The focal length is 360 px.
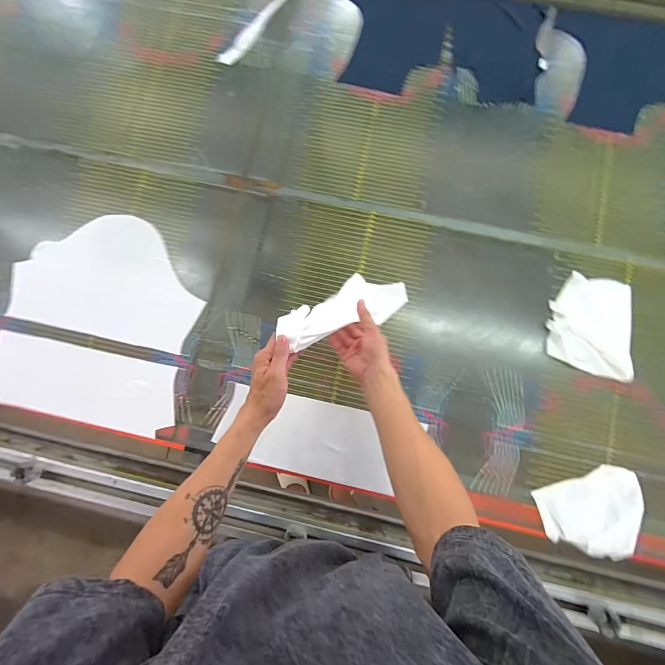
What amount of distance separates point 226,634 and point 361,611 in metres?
0.108

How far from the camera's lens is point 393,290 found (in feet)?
2.321

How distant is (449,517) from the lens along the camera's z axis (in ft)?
1.388

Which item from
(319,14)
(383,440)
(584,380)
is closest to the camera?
(383,440)

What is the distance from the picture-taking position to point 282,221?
748 mm

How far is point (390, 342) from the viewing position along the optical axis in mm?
692

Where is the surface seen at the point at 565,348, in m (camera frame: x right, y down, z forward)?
(0.443, 0.030, 0.677)

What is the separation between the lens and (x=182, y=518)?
415mm

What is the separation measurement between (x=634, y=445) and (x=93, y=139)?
4.037ft

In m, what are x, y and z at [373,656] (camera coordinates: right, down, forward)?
(0.028, 0.223, 0.245)

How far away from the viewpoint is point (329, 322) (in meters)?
0.577

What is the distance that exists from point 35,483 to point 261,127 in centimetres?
81.9

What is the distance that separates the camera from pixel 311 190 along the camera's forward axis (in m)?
0.754

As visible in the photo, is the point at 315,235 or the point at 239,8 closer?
the point at 315,235

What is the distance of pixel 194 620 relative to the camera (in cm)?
26.9

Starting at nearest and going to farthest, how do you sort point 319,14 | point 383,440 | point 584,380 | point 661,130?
point 383,440 → point 584,380 → point 661,130 → point 319,14

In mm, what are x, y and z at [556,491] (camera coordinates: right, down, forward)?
(408, 290, 649)

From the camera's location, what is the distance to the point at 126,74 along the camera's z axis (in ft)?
2.622

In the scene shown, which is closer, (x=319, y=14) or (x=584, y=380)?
(x=584, y=380)

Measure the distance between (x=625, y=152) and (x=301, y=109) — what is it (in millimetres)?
681

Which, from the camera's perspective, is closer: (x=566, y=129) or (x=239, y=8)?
(x=566, y=129)

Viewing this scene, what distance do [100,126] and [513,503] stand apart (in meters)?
1.118

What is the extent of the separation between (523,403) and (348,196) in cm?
53.5
